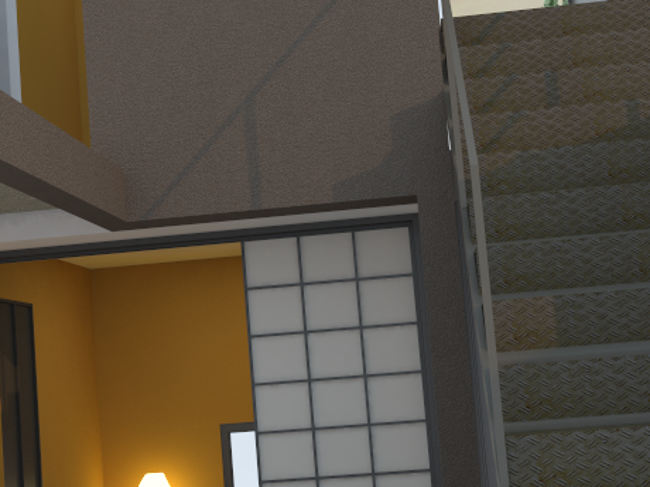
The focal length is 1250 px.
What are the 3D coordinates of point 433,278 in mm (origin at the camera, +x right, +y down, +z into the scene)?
(511, 167, 5925)

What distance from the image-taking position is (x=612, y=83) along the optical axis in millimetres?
5714

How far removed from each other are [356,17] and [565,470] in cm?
291

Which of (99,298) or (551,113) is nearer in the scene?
(551,113)

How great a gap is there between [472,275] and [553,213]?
0.44 metres

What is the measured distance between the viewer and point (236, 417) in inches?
371

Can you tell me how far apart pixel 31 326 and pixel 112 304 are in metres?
1.52

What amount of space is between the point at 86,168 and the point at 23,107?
85 centimetres

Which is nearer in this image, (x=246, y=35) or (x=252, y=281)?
(x=246, y=35)

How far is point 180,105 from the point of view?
20.1ft

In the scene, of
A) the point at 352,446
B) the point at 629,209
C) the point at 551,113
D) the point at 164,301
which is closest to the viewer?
the point at 629,209

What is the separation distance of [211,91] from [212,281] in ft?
11.8

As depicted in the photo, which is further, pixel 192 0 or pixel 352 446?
pixel 352 446

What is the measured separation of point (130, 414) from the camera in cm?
948

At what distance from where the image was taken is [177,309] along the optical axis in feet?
31.3

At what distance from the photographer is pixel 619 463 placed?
12.7ft

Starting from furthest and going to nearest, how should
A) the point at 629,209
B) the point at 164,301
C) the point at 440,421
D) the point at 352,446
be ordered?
1. the point at 164,301
2. the point at 352,446
3. the point at 440,421
4. the point at 629,209

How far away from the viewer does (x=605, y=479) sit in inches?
152

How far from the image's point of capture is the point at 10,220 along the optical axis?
645 cm

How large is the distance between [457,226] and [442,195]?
0.37m

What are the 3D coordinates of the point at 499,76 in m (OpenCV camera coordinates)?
(0.80, -0.77, 5.76)

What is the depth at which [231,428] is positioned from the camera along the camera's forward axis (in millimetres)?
9417

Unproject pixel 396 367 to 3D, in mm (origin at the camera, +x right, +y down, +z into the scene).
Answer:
(380, 664, 6671)
